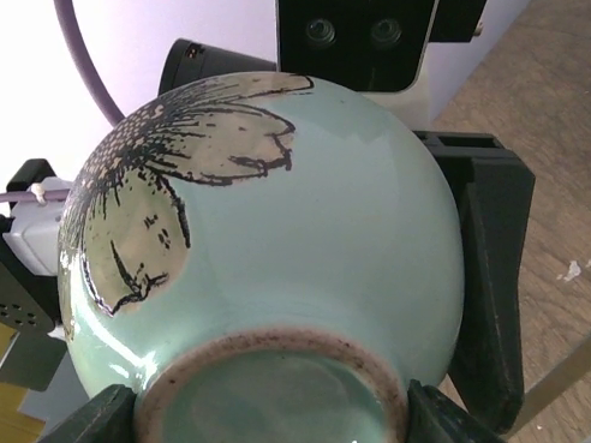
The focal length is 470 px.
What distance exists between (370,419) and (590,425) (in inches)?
10.19

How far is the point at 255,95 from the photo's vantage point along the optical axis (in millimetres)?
107

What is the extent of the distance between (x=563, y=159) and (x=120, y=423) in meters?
0.421

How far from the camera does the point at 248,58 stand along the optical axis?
0.242 m

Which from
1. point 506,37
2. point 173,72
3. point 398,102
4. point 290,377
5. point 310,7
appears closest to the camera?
point 290,377

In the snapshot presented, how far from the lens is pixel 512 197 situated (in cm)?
13.8

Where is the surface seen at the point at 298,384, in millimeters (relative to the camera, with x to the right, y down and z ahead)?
(0, 30, 86)

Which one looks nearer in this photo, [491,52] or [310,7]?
[310,7]

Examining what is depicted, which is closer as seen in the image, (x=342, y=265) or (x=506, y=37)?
(x=342, y=265)

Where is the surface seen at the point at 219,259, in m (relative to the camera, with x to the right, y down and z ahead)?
(-0.014, 0.007, 0.086)

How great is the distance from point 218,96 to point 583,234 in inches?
13.08

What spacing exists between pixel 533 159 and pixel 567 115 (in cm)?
4.4

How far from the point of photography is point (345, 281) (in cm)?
8.9

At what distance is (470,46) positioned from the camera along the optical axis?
25.76 inches

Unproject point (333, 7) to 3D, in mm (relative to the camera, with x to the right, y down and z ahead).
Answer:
(10, -58, 131)

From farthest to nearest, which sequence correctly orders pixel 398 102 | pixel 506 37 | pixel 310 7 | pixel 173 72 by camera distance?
pixel 506 37 → pixel 173 72 → pixel 398 102 → pixel 310 7

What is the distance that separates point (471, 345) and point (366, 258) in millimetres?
49

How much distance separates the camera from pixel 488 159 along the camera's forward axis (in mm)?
147

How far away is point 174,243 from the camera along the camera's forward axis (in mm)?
89

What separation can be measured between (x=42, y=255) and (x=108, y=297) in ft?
0.918

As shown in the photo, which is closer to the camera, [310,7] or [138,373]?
[138,373]

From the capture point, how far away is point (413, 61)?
0.145 metres

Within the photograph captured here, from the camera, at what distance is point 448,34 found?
0.145 m
